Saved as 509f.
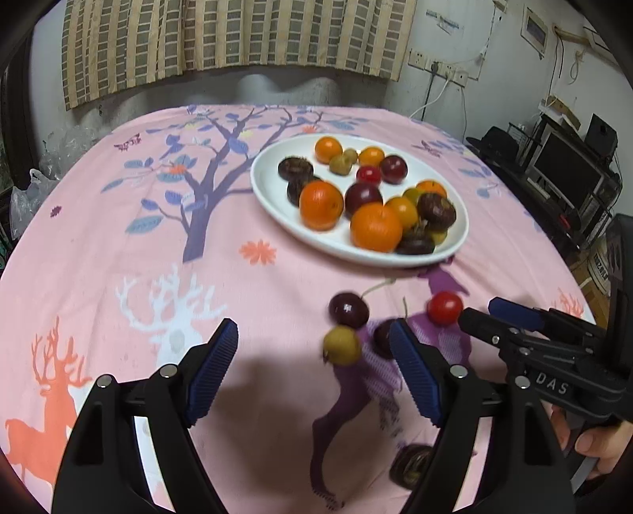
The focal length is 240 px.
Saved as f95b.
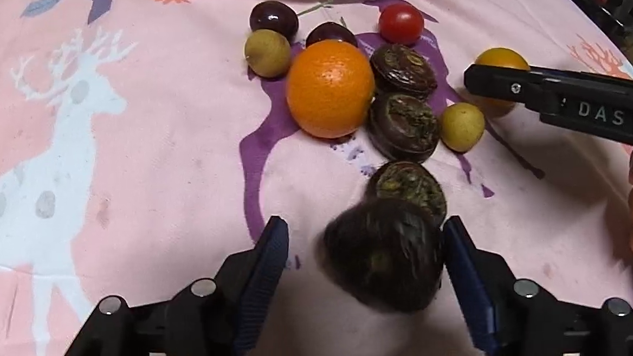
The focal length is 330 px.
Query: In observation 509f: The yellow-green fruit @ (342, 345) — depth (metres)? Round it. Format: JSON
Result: {"answer_m": 0.14}
